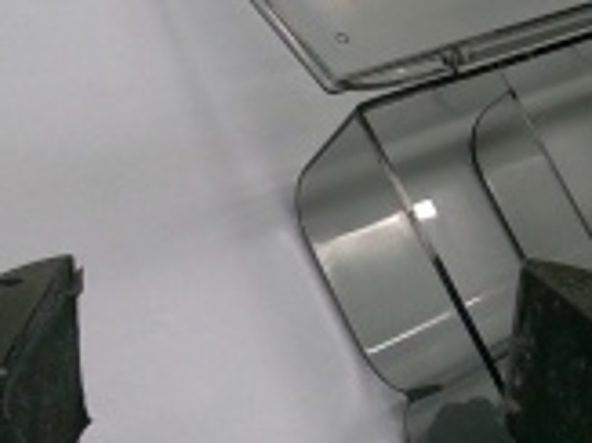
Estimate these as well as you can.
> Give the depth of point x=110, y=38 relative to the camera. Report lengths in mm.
203 millimetres from the camera.
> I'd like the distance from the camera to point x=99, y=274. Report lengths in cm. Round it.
18 centimetres, roughly.
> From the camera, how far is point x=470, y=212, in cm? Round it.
Its depth is about 22 centimetres.
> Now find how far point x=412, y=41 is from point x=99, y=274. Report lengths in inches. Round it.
Around 4 inches, point to point.
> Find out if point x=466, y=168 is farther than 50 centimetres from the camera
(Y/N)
N
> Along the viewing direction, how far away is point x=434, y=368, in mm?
172 millimetres, roughly.
